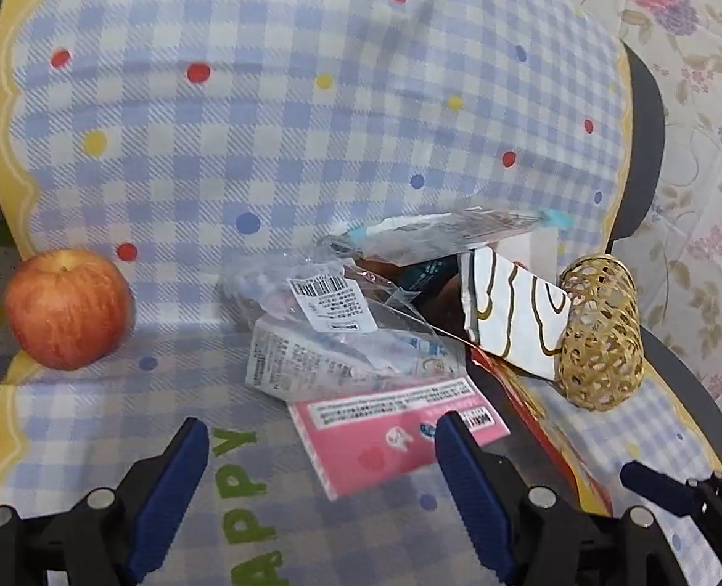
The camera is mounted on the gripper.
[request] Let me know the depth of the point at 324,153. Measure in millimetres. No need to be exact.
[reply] 225 mm
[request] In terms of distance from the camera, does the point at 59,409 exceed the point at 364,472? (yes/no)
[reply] yes
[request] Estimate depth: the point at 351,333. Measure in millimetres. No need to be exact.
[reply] 172 mm
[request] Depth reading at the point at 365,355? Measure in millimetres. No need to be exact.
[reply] 167 mm
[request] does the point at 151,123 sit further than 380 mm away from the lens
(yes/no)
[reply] no
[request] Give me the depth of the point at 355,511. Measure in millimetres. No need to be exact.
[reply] 147 mm
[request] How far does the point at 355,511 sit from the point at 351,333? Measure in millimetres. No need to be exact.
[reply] 81 mm
